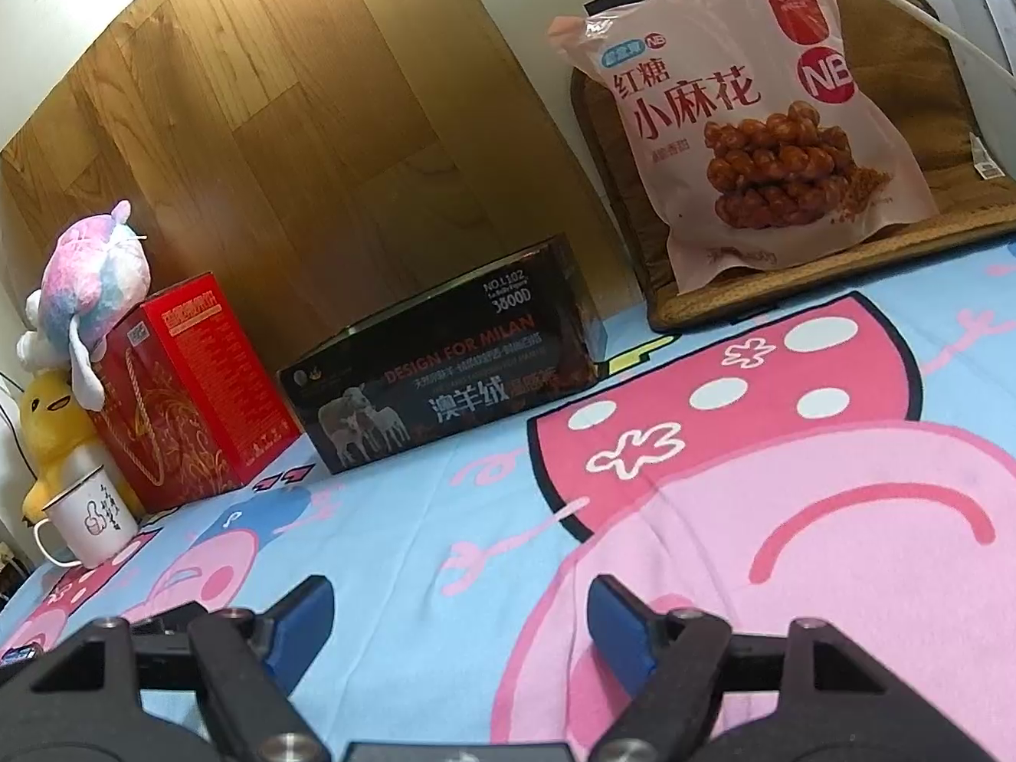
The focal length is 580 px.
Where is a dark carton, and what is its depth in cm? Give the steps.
Position in the image: (508, 337)
Edge pixels: (417, 295), (471, 426)
Apparent span = sqrt((471 - 417)**2 + (426 - 295)**2) = 142 px
Physical span ~ 8.7 cm
Depth = focal length * physical span / apparent span = 580 * 8.7 / 142 = 35.5 cm
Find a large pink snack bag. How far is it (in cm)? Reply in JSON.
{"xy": [768, 164], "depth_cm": 29.6}
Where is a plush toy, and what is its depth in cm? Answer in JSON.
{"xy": [95, 278], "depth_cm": 46.9}
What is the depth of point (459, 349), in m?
0.338
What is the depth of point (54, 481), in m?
0.512
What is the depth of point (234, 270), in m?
0.546
